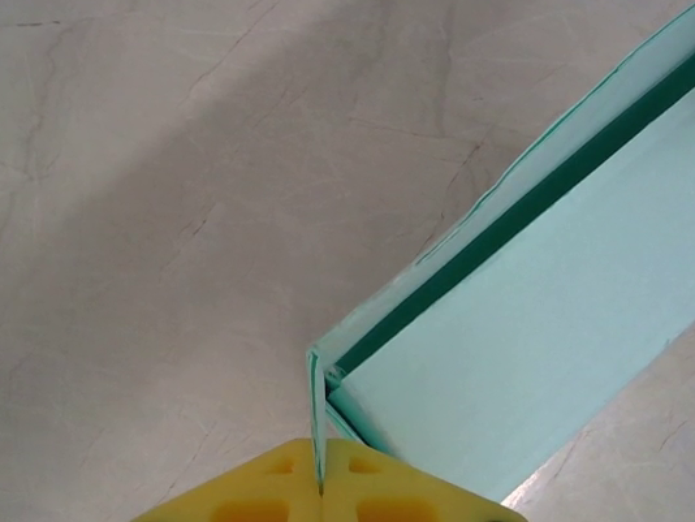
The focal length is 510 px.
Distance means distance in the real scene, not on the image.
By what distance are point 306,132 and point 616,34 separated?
159 millimetres

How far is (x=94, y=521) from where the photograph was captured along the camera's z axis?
18.3 centimetres

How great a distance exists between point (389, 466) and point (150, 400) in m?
0.145

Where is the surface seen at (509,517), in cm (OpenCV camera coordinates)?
(2.1, 3.3, 6.5)

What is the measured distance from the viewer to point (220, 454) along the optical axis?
0.638 ft

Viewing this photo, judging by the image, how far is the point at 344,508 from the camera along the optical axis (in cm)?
6.6

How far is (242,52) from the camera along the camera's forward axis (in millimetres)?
224

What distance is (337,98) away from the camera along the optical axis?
0.227m

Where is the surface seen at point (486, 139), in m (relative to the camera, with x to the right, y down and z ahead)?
(0.062, -0.054, 0.234)

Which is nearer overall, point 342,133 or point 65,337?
point 65,337

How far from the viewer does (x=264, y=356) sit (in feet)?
0.668

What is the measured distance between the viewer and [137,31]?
0.718 feet

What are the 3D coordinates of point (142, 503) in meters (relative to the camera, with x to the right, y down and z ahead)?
(-0.078, 0.093, 0.187)

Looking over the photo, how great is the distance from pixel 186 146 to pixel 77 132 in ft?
0.149

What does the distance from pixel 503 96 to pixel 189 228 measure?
15.2 cm

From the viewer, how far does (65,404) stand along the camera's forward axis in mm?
189

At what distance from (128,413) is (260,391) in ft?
0.171

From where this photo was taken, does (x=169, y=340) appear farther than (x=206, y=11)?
No

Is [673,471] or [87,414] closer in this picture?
[87,414]

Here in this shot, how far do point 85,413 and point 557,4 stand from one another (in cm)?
27.8

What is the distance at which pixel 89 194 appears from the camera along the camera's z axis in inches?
8.03
